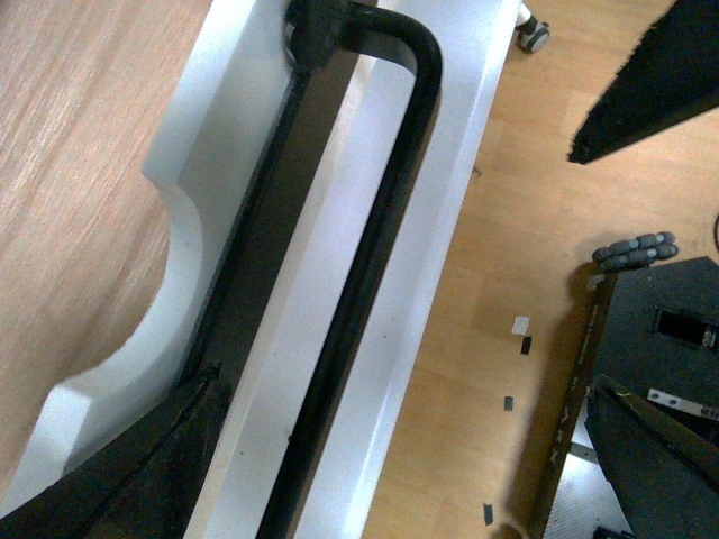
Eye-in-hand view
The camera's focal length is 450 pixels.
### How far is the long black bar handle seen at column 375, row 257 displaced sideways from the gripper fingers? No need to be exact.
I'd say 5 mm to the left.

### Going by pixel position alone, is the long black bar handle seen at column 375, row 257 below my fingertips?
No.

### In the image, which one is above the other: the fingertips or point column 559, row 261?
In the image, point column 559, row 261 is above the fingertips.

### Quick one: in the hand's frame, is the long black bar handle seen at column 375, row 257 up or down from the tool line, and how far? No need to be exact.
Move the gripper 24 mm up.

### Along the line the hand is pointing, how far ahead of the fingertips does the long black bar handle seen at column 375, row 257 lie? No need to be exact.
About 9 mm, forward only.

